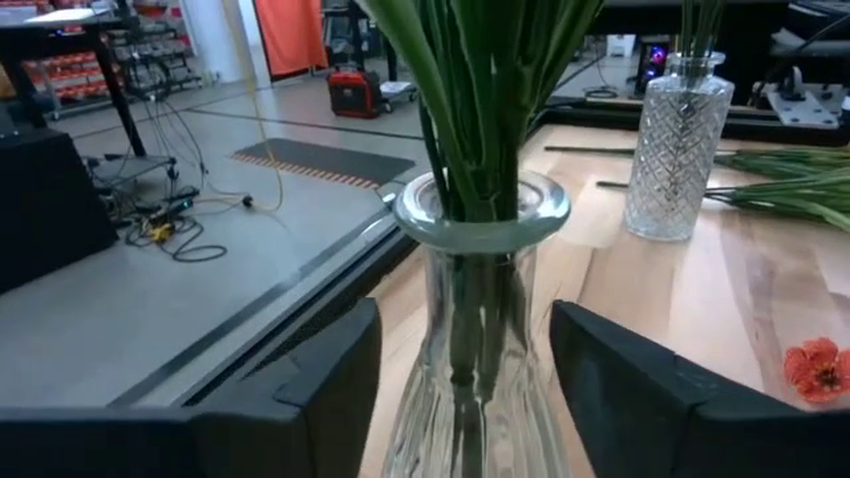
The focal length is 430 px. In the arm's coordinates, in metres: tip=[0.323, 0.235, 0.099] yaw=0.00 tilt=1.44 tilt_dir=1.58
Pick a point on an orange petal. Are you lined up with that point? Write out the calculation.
Orange petal: at (821, 349)
Going straight down, the gripper lands: below the image
Gap right in the image ≈ 0.180 m
Gap up in the image ≈ 0.076 m
Image right, in the arm's axes = (cos(yaw), sin(yaw)) = (cos(0.00), sin(0.00)) = (1.000, 0.000)
Image up, in the arm's axes = (-sin(yaw), cos(yaw)) = (0.000, 1.000)
Move = gap right × image right + gap up × image up = 0.180 × (1.000, 0.000) + 0.076 × (0.000, 1.000) = (0.180, 0.076) m
New position = tip + move = (0.323, 0.235) + (0.180, 0.076) = (0.503, 0.311) m
Length of the move = √(0.180² + 0.076²) = 0.195 m
Lined up (within 0.02 m)? 0.195 ≥ 0.02, so no
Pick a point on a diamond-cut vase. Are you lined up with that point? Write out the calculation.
Diamond-cut vase: at (688, 94)
Going straight down, the gripper lands: below the image
Gap right in the image ≈ 0.168 m
Gap up in the image ≈ 0.216 m
Image right, in the arm's axes = (cos(yaw), sin(yaw)) = (cos(0.00), sin(0.00)) = (1.000, 0.000)
Image up, in the arm's axes = (-sin(yaw), cos(yaw)) = (0.000, 1.000)
Move = gap right × image right + gap up × image up = 0.168 × (1.000, 0.000) + 0.216 × (0.000, 1.000) = (0.168, 0.216) m
New position = tip + move = (0.323, 0.235) + (0.168, 0.216) = (0.491, 0.451) m
Length of the move = √(0.168² + 0.216²) = 0.274 m
Lined up (within 0.02 m)? 0.274 ≥ 0.02, so no
